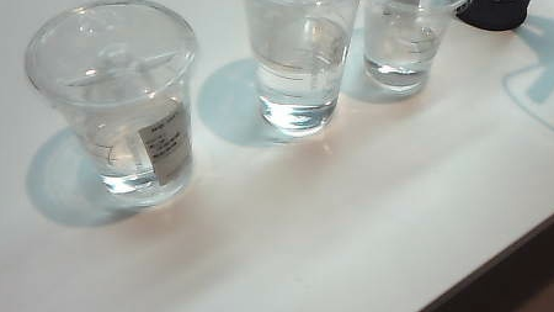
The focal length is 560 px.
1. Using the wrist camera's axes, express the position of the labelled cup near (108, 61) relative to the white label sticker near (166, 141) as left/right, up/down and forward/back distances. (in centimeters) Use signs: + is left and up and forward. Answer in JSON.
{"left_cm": 2.3, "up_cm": 4.8, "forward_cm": -3.3}
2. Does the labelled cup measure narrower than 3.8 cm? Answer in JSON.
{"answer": false}
